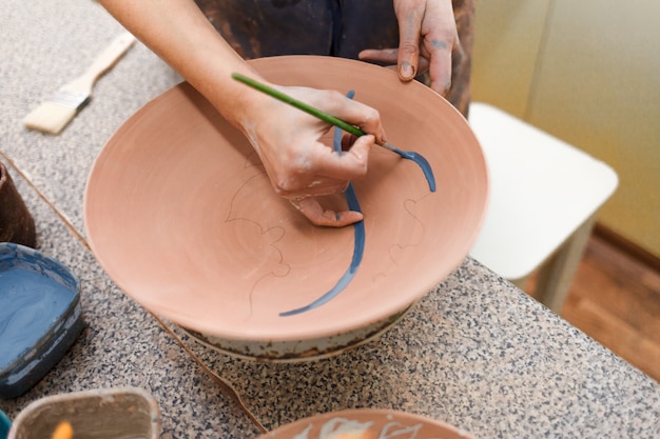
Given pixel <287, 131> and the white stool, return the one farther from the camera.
The white stool is more distant.
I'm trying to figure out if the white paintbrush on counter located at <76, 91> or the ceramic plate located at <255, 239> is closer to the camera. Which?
The closer one is the ceramic plate.
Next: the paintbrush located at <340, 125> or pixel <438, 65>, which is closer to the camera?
The paintbrush located at <340, 125> is closest.
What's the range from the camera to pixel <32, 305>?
Estimated at 862mm.
